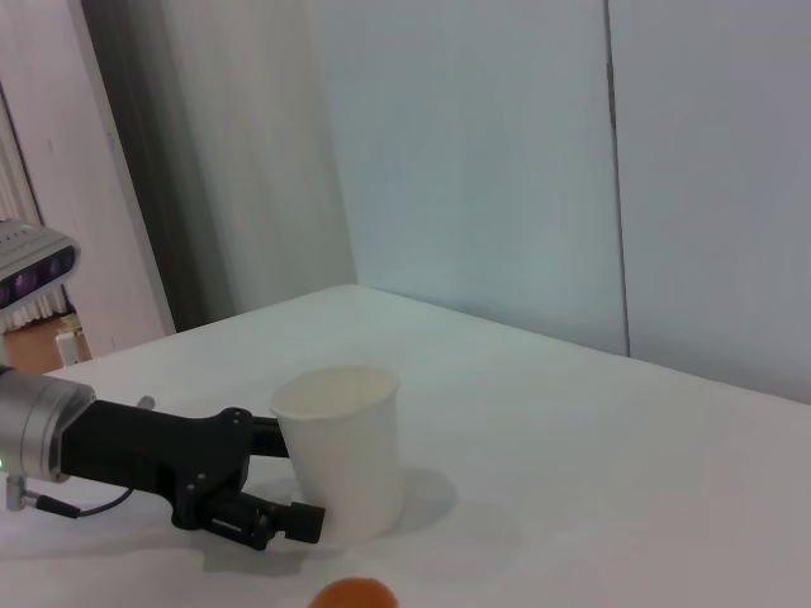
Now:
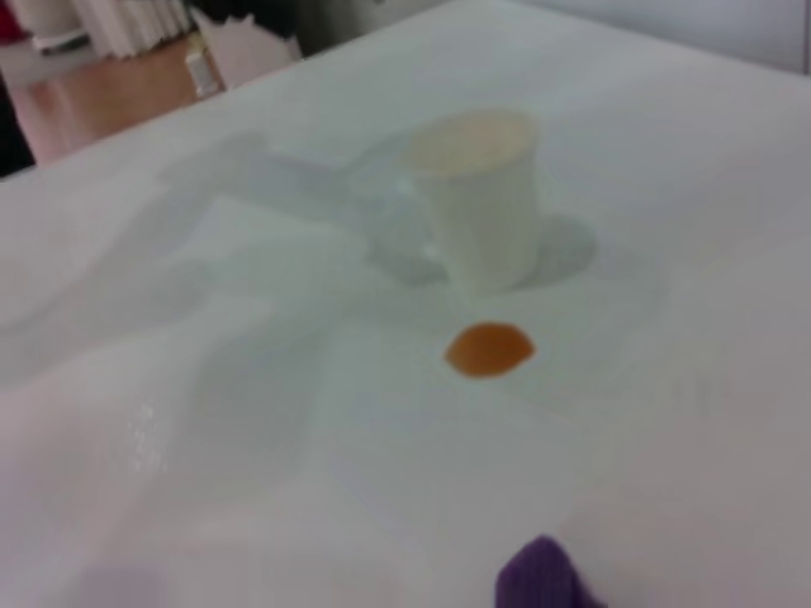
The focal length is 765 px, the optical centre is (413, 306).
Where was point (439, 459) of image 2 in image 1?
out of view
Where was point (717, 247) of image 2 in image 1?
[564, 497]
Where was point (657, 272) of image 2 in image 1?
[511, 520]
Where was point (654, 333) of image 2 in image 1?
[511, 578]
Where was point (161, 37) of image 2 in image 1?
[34, 318]
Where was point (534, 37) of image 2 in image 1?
[398, 319]
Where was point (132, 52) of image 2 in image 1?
[0, 328]
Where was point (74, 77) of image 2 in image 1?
out of view
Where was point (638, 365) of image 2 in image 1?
out of view
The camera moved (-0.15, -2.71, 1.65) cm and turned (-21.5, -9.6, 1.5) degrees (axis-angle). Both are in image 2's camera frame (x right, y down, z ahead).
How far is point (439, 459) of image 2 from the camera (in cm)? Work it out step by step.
In image 1: out of view, so can't triangulate
Estimated depth ≈ 33.6 cm
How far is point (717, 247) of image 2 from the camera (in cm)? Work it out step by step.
In image 1: (564, 497)
Lens distortion: small
Corrected for the turn = (564, 497) rotated by (21.5, 9.6, -1.5) degrees = (701, 201)
Disparity in y = 201 - 247 = -46 px
Pixels from centre = 201 - 306 = -105 px
Depth = (focal length × move down - pixels from centre × move ahead) / disparity = (765 × (-2.71) - (-105) × 1.65) / (-46) = (-2073.15 - (-173.25)) / (-46) = -1899.9 / (-46) = 41.3 cm
